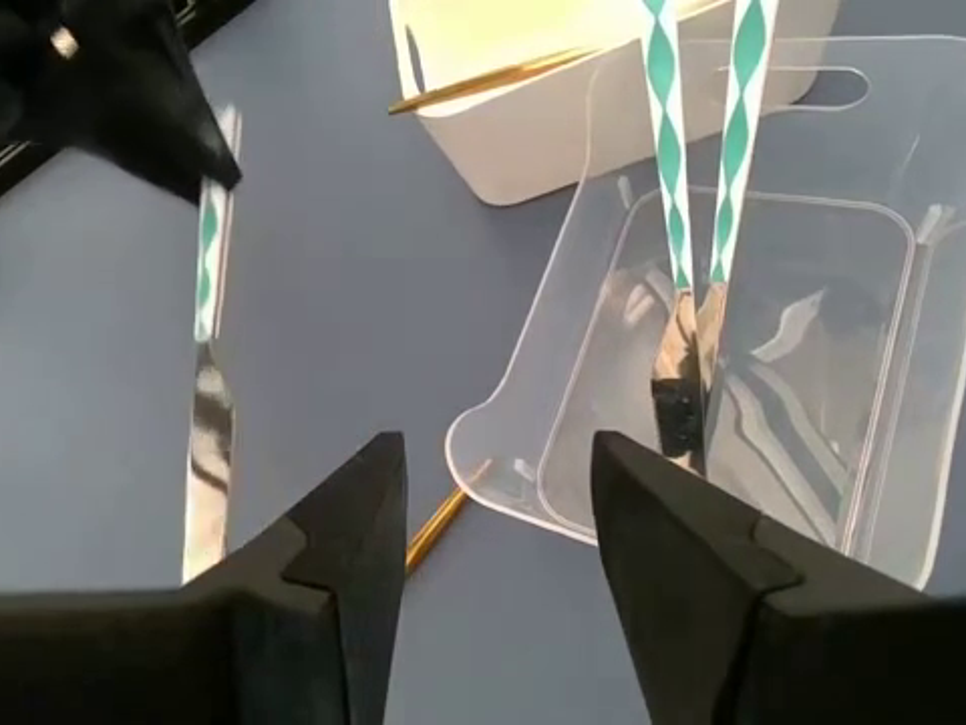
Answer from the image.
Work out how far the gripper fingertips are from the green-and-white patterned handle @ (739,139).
approx 19.1 cm
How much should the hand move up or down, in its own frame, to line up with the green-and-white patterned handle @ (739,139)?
up by 4.9 cm
